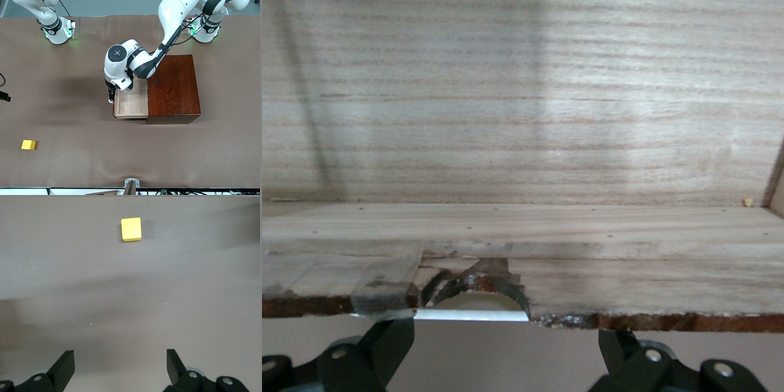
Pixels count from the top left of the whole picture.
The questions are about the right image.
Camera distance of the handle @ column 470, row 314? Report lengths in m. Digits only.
0.132
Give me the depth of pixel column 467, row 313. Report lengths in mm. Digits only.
132
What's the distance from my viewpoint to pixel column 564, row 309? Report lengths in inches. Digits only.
4.6
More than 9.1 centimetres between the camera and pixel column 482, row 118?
Yes.
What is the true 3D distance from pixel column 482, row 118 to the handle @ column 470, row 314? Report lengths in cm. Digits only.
9.0
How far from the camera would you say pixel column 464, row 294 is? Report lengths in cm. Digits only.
13.3
